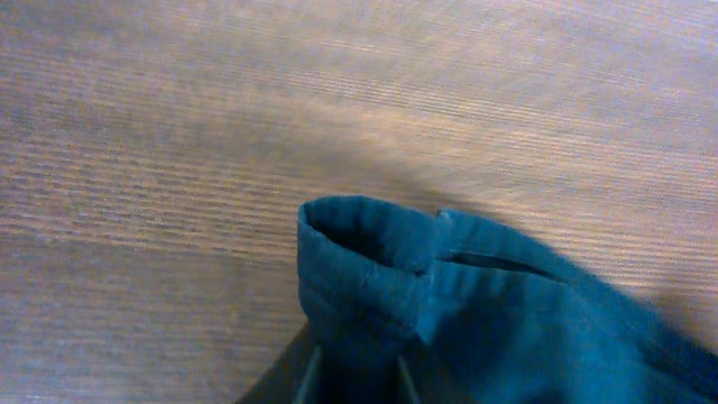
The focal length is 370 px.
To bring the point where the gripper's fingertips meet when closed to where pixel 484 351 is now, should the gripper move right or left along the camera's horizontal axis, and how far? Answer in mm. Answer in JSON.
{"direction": "right", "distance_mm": 45}

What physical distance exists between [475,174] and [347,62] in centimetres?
6.6

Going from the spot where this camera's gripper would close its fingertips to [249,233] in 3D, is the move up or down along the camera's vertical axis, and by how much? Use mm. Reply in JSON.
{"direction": "up", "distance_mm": 23}

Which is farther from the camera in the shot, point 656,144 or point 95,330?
point 656,144

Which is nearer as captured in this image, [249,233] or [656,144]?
[249,233]

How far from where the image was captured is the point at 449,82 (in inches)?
5.81

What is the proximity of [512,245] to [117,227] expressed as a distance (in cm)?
13.6

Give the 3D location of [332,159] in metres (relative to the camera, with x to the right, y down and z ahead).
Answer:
(-0.008, -0.015, 0.134)

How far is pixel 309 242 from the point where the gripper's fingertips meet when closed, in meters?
0.031

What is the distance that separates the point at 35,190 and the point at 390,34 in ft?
0.453

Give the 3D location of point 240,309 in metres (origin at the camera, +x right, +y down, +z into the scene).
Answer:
(-0.038, 0.036, 0.119)

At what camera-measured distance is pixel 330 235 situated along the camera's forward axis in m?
0.123

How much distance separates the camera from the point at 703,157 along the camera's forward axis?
0.160 m

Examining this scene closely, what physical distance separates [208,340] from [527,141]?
0.140m

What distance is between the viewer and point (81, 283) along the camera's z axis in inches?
4.46

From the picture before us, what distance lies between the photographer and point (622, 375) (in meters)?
0.131

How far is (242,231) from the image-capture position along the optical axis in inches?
4.88

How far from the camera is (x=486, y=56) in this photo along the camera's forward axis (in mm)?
153

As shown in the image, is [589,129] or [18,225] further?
[589,129]

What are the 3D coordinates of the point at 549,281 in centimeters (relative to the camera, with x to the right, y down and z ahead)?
(7.1, 2.9, 13.3)

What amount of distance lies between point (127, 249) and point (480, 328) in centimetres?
12.2

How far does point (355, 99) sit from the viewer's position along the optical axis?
14.0cm

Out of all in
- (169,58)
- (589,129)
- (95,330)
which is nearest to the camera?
(95,330)

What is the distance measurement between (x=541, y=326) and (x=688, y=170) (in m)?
0.102

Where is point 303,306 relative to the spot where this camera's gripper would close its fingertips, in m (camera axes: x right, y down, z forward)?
(-0.017, 0.000, 0.024)

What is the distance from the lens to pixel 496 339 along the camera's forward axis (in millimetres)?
127

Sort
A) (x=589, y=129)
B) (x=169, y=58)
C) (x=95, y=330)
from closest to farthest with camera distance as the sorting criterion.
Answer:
1. (x=95, y=330)
2. (x=169, y=58)
3. (x=589, y=129)
